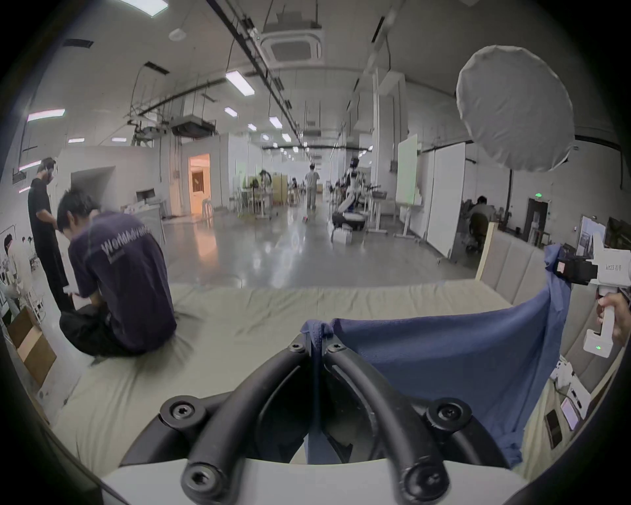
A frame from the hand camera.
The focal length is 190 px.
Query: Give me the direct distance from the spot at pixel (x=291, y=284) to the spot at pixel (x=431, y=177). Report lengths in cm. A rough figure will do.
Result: ~318 centimeters
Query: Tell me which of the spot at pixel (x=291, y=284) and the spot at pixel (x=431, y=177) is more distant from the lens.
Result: the spot at pixel (x=431, y=177)
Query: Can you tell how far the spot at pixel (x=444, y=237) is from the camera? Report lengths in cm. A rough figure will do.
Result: ~261 centimeters
